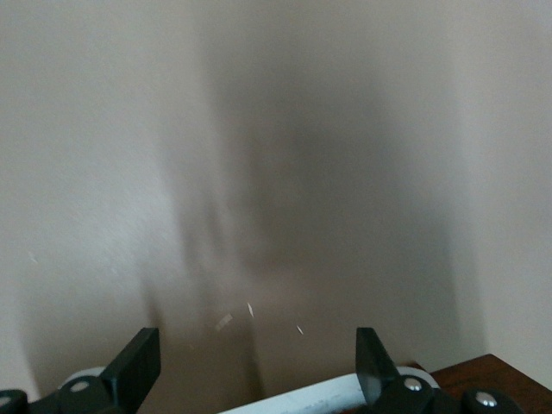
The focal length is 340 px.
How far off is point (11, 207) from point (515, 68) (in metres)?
0.426

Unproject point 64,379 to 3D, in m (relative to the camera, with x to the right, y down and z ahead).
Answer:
(-0.165, 0.130, 0.254)

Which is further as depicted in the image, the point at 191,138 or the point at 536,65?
the point at 536,65

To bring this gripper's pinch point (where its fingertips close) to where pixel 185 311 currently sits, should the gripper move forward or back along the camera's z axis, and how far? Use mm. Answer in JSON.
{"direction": "forward", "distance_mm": 102}

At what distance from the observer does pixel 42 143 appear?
0.235 meters

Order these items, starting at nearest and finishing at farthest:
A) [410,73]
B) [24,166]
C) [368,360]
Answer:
[368,360]
[24,166]
[410,73]

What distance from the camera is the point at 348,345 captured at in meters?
0.295

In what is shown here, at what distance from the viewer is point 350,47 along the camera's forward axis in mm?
269

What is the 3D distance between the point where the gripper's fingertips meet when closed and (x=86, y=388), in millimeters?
78

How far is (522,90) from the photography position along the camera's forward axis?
0.989 ft

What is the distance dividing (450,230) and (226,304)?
0.687 ft

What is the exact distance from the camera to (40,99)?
0.232 meters

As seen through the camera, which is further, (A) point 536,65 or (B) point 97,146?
(A) point 536,65

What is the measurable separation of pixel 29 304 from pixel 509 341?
1.389ft

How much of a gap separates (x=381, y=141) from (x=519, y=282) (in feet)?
0.654

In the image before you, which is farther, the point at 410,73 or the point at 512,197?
the point at 512,197

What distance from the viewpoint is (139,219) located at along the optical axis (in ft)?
0.828

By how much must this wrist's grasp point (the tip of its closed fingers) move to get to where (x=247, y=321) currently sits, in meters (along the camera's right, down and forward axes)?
(-0.016, 0.029, 0.112)

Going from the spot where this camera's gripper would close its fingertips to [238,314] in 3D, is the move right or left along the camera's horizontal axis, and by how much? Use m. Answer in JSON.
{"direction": "left", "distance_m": 0.023}

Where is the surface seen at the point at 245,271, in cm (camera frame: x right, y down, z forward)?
(-2.7, 4.9, 27.1)

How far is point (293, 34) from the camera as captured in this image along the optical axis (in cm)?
26.0

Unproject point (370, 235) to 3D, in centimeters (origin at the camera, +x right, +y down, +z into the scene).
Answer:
(7.9, 2.1, 28.8)

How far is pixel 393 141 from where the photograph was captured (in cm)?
28.4

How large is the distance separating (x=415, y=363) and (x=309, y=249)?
153mm

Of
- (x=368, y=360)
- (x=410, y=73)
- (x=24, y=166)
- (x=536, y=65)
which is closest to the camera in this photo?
(x=368, y=360)

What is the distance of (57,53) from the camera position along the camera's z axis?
231 mm

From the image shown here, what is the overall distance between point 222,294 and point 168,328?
0.164 ft
